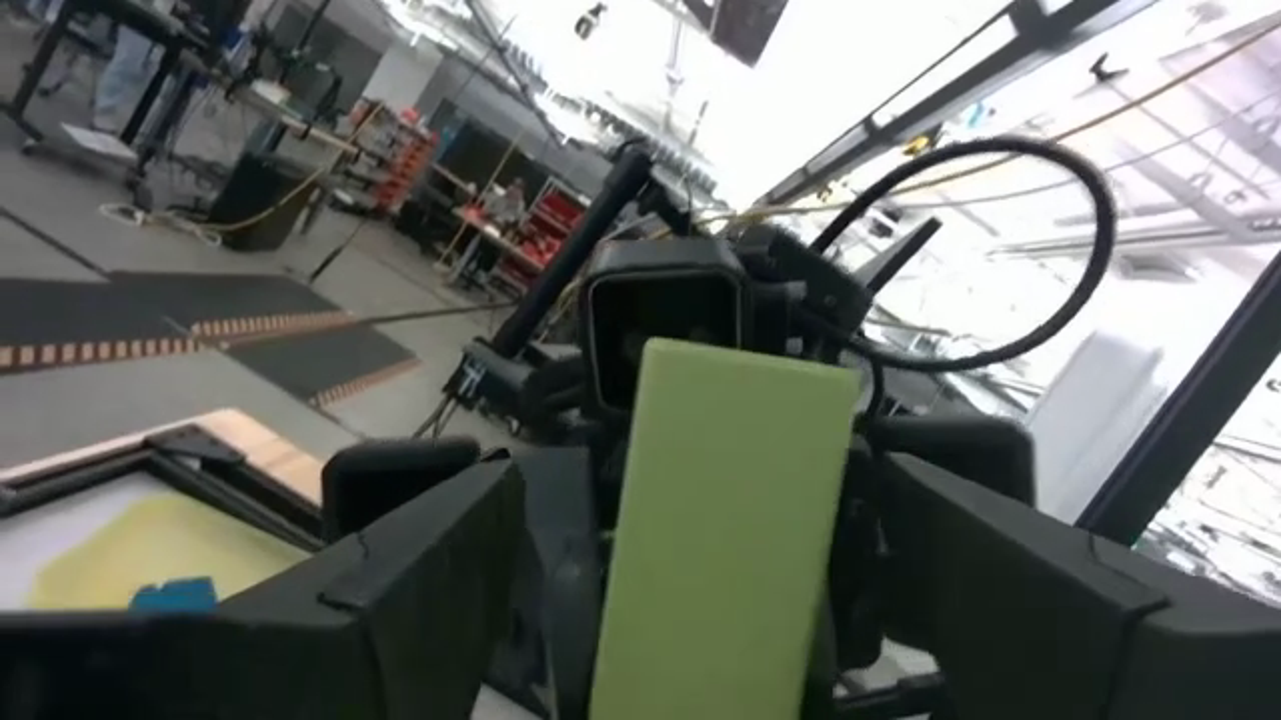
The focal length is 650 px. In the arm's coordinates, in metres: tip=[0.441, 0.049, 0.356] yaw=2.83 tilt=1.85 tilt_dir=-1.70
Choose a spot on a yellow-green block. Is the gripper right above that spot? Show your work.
Yellow-green block: pixel (745, 417)
Going straight down, the gripper lands at: (598, 643)
Error right in the image ~ -0.004 m
Error up in the image ~ -0.023 m (measured parallel to the ground, though from here the point appears above the landing spot)
Image right, in the arm's axes = (cos(yaw), sin(yaw)) = (cos(2.83), sin(2.83)) = (-0.952, 0.307)
Image up, in the arm's axes = (-sin(yaw), cos(yaw)) = (-0.307, -0.952)
Move = error right * image right + error up * image up = -0.004 * (-0.952, 0.307) + (-0.023) * (-0.307, -0.952) = (0.011, 0.021) m
New position = tip + move = (0.441, 0.049) + (0.011, 0.021) = (0.452, 0.070) m
Distance to move = sqrt(0.011**2 + 0.021**2) = 0.024 m
Lined up (within 0.02 m)? 0.024 >= 0.02, so no
